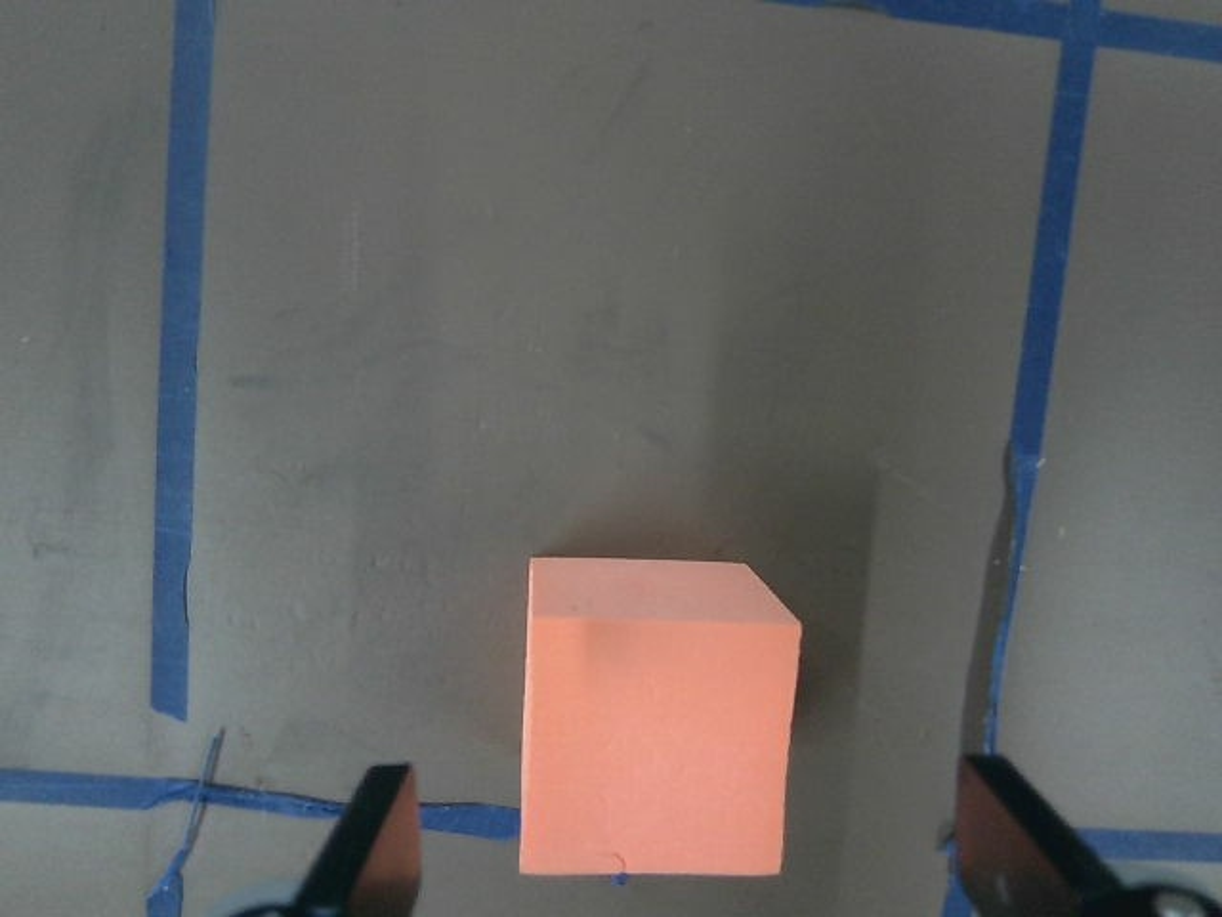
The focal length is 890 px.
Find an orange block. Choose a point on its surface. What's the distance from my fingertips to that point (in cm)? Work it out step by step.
Where the fingertips would meet: pixel (681, 780), depth ≈ 16.0 cm
Orange block: pixel (659, 660), depth ≈ 19.5 cm
Ahead = object depth − fingertip depth = 19.5 − 16.0 = 3.5 cm
Right of the fingertips ≈ -0.2 cm
Down from the fingertips ≈ -1.4 cm
Distance = √(ahead² + right² + down²) = √(3.5² + (-0.2)² + (-1.4)²) = 3.8 cm
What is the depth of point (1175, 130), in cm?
24.5
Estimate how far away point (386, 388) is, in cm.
24.0
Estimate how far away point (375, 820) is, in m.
0.125
